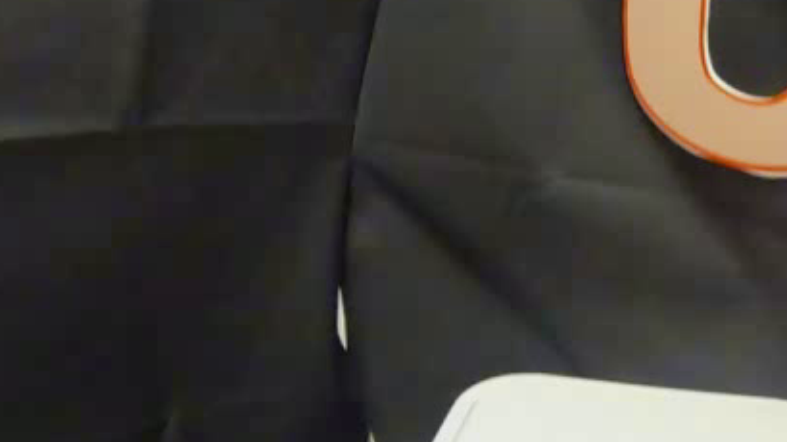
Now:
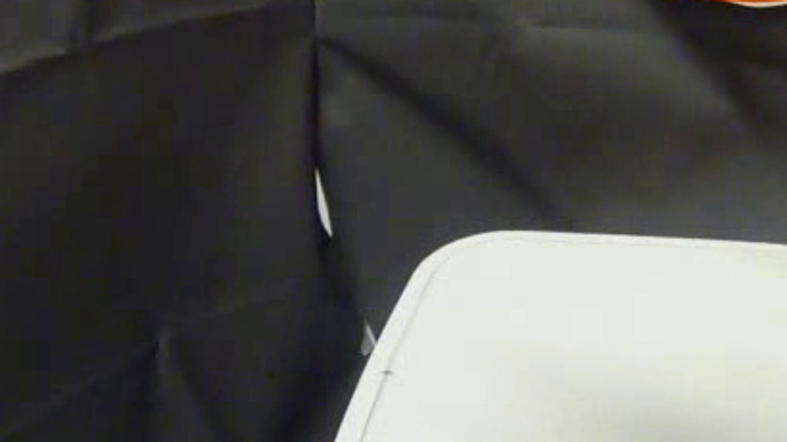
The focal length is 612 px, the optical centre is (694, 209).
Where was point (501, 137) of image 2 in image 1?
[521, 277]
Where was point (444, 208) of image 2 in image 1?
[462, 340]
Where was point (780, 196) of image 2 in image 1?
[780, 350]
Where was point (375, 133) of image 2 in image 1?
[400, 260]
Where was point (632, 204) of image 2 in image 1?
[640, 350]
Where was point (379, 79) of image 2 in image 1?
[408, 209]
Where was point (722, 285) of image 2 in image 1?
[721, 437]
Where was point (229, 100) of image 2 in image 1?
[266, 209]
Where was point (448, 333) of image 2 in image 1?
out of view
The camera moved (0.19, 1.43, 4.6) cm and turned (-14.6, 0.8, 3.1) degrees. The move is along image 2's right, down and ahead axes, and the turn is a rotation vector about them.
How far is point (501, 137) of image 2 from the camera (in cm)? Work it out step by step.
In image 1: (521, 277)
Lens distortion: too large to triangulate
Depth by eye ≈ 70.9 cm
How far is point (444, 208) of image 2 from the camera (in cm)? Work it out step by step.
In image 1: (462, 340)
Lens distortion: too large to triangulate
Depth by eye ≈ 77.1 cm
